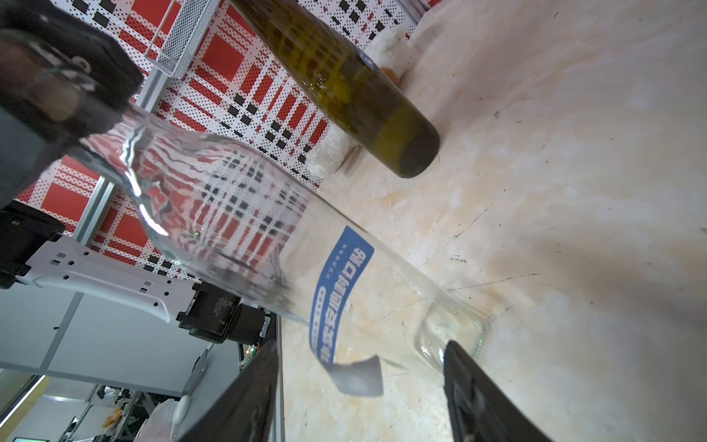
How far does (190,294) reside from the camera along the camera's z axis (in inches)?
16.44

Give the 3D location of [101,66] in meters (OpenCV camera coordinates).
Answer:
(-0.090, -0.050, 0.087)

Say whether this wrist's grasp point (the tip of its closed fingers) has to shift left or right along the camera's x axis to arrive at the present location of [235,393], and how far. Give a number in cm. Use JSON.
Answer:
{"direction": "left", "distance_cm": 3.5}

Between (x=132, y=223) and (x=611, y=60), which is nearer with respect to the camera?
(x=611, y=60)

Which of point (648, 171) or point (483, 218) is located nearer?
point (648, 171)

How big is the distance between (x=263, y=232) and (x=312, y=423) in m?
0.272

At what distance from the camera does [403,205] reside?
0.321m

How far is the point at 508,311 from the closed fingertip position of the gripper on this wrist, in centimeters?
12.7

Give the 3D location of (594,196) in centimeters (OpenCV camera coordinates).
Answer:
(15.3, -1.3, 15.9)

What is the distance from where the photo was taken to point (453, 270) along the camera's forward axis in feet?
0.717

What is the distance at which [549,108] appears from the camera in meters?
0.213

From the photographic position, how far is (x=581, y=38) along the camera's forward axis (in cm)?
21.8

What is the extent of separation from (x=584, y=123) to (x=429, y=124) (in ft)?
0.498

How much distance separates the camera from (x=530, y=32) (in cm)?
27.6

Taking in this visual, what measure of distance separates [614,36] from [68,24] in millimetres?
330

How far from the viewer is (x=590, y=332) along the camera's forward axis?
133 millimetres

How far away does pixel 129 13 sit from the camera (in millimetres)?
523

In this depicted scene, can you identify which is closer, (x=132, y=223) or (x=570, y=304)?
(x=570, y=304)

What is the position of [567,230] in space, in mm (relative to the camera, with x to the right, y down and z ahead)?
(139, 8, 163)

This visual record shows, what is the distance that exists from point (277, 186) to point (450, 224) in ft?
0.625

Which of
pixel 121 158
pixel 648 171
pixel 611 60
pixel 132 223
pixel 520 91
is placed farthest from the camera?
pixel 132 223

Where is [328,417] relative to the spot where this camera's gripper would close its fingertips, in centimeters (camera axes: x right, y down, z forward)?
(-2.9, 14.4, 16.3)

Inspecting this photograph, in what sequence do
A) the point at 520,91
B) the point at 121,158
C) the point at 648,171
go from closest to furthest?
1. the point at 121,158
2. the point at 648,171
3. the point at 520,91

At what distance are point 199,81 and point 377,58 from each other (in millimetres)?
439

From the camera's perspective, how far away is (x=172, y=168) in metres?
0.092

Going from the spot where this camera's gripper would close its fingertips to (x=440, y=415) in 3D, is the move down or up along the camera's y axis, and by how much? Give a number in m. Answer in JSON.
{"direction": "down", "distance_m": 0.079}

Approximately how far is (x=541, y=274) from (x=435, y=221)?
0.365 ft
